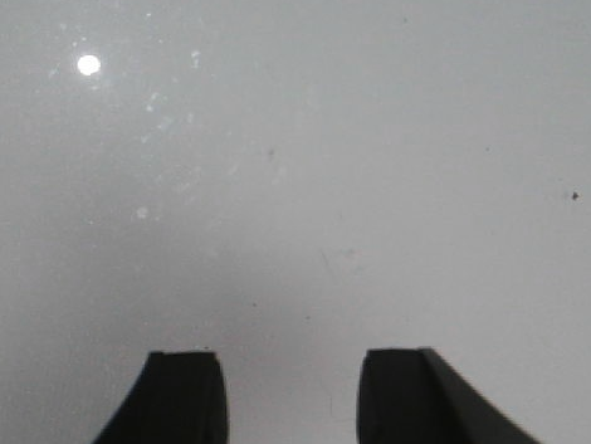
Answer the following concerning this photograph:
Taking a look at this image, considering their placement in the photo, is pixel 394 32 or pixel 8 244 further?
pixel 394 32

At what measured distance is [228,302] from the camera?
11.03 inches

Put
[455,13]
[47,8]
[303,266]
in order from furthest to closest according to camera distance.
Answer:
[455,13]
[47,8]
[303,266]

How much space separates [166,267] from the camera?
0.926 ft

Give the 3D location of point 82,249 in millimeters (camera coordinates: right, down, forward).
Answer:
(-98, 13, 281)

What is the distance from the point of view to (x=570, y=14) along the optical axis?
13.60 inches

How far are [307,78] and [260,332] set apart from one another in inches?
5.18

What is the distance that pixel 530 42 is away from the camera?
1.108 feet

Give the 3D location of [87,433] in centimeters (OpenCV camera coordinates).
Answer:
(-8.8, 8.9, 25.9)

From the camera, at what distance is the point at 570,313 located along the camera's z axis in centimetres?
29.4

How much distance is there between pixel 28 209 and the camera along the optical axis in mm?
285

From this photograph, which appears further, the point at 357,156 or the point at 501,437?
the point at 357,156

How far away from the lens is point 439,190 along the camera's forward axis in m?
0.31

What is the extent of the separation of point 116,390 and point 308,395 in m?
0.08

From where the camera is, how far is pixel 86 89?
0.30 metres

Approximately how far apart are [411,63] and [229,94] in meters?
0.10

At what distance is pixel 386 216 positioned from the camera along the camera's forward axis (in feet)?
0.98

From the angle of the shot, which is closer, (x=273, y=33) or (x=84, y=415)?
(x=84, y=415)

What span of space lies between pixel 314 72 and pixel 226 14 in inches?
2.21

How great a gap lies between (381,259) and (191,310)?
0.09 m

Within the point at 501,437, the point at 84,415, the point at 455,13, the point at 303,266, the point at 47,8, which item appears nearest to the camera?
the point at 501,437

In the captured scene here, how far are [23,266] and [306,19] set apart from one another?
0.615ft

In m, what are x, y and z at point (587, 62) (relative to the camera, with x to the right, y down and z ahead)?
(0.155, -0.085, 0.337)
